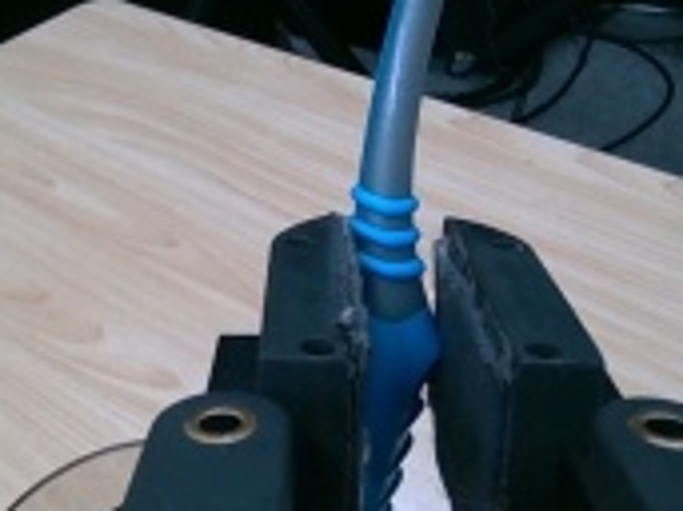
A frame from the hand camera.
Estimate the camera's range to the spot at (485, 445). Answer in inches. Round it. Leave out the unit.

3

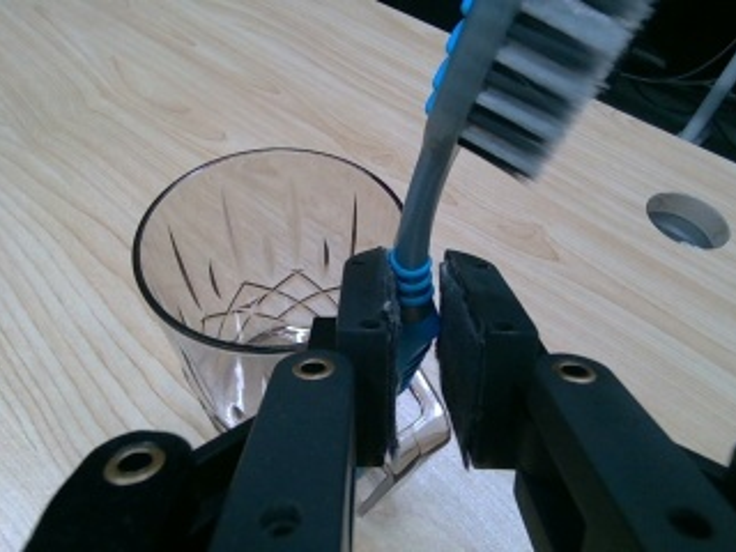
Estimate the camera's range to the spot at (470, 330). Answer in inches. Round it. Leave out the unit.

3

